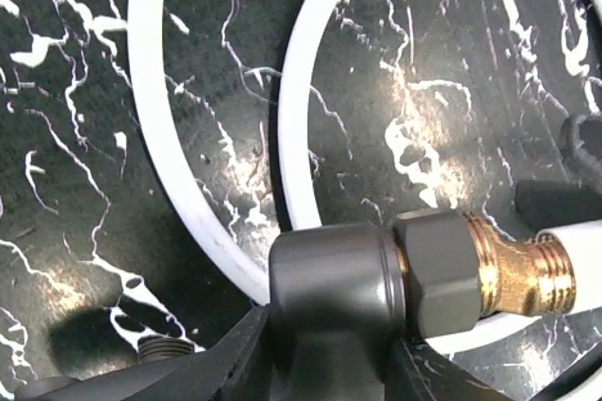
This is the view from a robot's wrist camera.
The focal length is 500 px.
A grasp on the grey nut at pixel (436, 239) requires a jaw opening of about 15 millimetres.
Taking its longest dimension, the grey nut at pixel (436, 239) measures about 27 millimetres.
